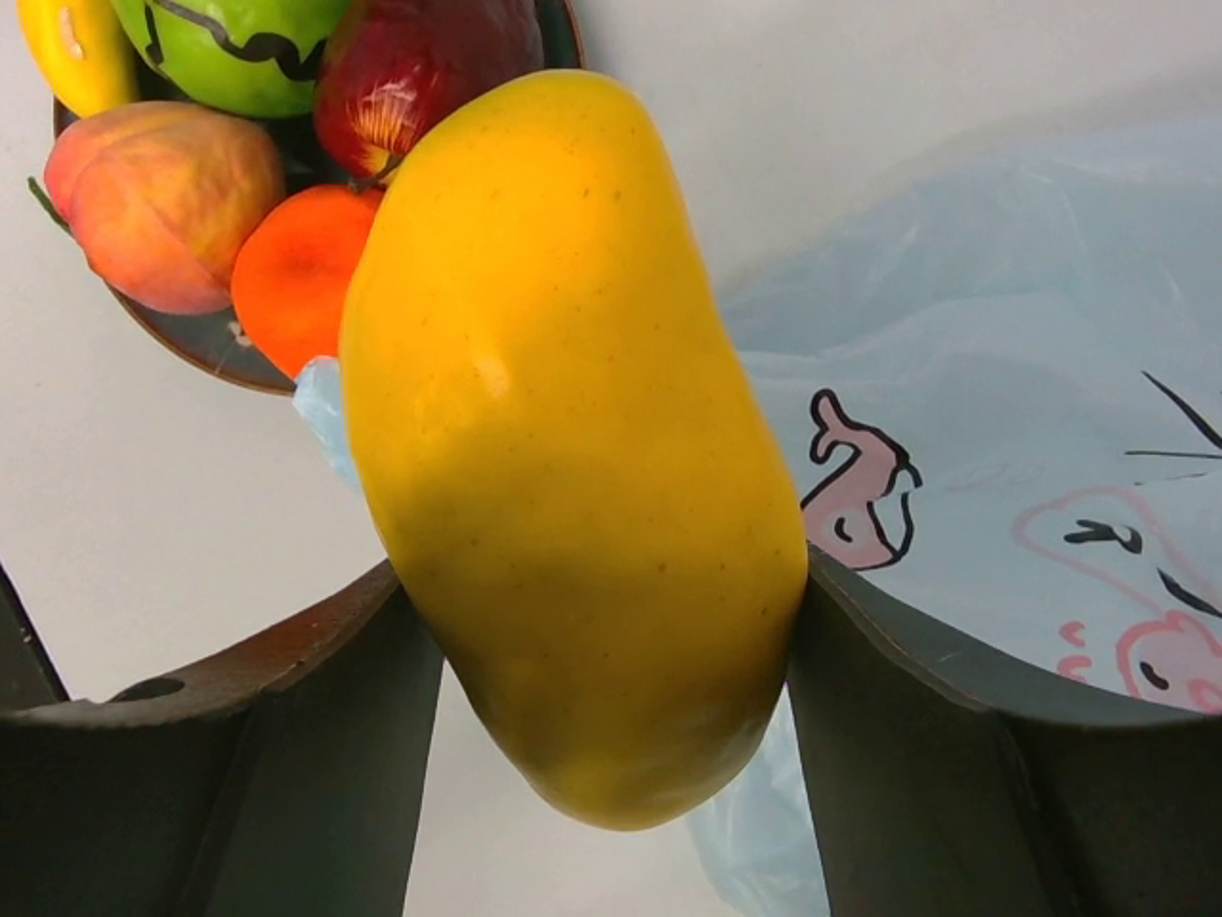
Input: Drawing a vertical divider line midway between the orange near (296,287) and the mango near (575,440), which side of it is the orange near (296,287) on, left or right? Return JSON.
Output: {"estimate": "left"}
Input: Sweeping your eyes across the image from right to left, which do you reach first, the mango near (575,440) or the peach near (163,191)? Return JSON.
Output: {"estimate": "the mango"}
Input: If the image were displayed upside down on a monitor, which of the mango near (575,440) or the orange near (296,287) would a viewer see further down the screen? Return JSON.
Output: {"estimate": "the orange"}
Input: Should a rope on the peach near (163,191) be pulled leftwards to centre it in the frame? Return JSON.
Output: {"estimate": "no"}
